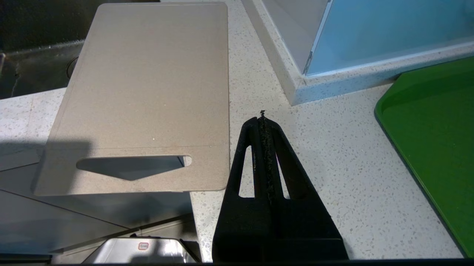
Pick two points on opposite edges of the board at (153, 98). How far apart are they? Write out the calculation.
Physical span ≈ 25.7 cm
Edge pixels: (62, 100), (228, 97)
Span in the image = √((228 - 62)² + (100 - 97)²) = 166 px
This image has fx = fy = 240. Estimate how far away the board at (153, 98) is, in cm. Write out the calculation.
Distance = focal length · physical span / span in the image = 240 · 25.7 / 166 = 37.2 cm
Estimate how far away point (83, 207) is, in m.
0.62
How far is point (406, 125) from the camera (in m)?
0.34
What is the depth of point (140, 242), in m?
0.88
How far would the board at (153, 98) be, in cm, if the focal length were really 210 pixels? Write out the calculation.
Distance = focal length · physical span / span in the image = 210 · 25.7 / 166 = 32.5 cm
